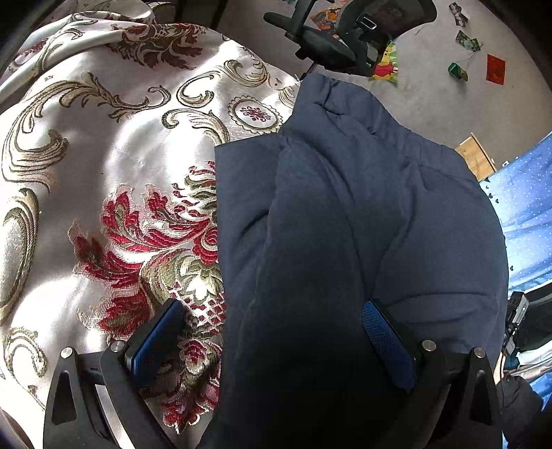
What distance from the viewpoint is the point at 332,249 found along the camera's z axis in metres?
0.12

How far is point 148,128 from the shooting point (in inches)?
5.30

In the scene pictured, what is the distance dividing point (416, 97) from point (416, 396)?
7.350 ft

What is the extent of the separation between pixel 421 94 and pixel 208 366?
2285mm

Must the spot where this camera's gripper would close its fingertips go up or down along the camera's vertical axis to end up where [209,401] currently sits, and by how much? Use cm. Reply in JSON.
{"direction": "down", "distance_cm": 4.9}

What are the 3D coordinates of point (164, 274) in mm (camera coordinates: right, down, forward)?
(-62, 19, 109)

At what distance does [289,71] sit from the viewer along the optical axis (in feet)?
4.23

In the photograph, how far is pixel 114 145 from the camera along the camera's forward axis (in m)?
0.11

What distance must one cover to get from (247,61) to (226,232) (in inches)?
10.42

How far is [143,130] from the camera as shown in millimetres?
131

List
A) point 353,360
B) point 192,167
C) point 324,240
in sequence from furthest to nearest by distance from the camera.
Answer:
point 192,167, point 324,240, point 353,360

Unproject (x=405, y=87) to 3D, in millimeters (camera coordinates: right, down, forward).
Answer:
(1169, -1355, 1224)

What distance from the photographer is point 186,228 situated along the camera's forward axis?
130 mm

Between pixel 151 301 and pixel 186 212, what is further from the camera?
pixel 186 212

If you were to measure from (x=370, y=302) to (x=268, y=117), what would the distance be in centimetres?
21.0

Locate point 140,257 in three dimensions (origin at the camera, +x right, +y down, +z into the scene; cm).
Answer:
(-7.7, 1.0, 10.6)

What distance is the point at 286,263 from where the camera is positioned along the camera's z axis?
0.351ft

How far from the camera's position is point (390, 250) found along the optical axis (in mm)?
138

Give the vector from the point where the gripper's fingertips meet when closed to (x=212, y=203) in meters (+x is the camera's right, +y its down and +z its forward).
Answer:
(-0.044, -0.061, 0.017)

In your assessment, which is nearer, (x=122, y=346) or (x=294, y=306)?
(x=122, y=346)

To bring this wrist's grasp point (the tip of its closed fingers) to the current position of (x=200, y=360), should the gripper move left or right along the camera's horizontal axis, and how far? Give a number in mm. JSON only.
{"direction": "left", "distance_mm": 38}

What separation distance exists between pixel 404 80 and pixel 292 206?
205.3cm

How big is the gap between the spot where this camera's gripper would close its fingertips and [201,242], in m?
0.06

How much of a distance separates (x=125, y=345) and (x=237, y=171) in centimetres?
12.1

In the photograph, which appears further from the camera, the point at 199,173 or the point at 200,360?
the point at 199,173

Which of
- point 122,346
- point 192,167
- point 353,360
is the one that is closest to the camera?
point 122,346

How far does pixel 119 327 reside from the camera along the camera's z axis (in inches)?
2.96
